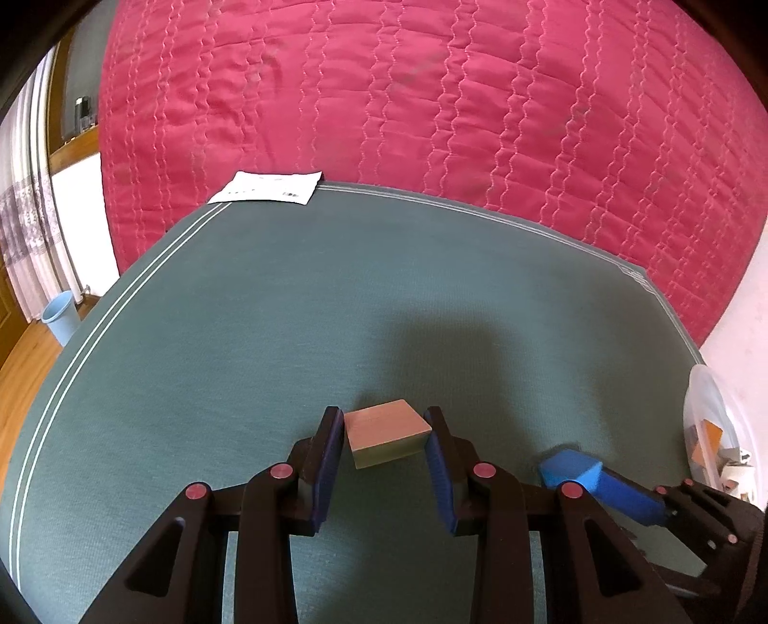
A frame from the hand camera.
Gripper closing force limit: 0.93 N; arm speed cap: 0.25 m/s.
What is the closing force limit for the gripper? 0.93 N
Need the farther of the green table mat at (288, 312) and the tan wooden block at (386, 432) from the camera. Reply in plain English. Out of the green table mat at (288, 312) and the tan wooden block at (386, 432), the one further from the camera is the green table mat.
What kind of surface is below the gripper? It is a dark green padded surface with pale stitching near its edges.
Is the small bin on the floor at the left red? No, it's light blue.
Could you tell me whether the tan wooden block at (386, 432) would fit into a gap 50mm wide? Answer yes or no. Yes.
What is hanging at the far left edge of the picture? It is a light-coloured curtain with a patterned band.
